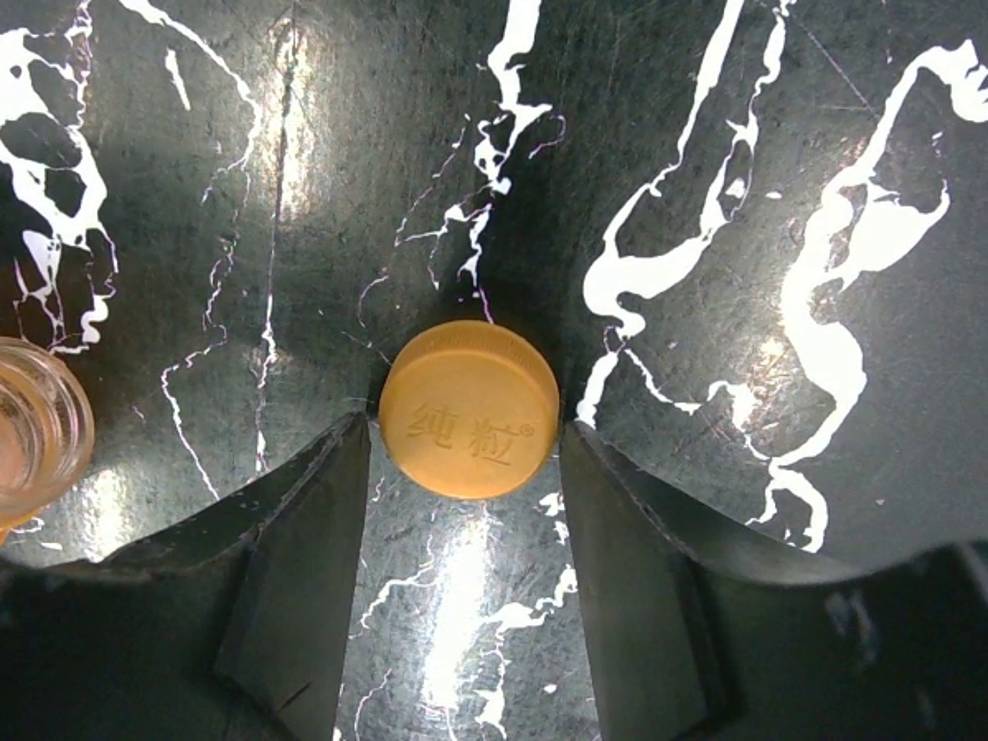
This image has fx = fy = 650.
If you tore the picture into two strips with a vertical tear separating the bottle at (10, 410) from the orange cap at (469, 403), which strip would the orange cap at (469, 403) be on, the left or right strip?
right
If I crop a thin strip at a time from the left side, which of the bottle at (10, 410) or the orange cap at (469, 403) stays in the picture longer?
the orange cap
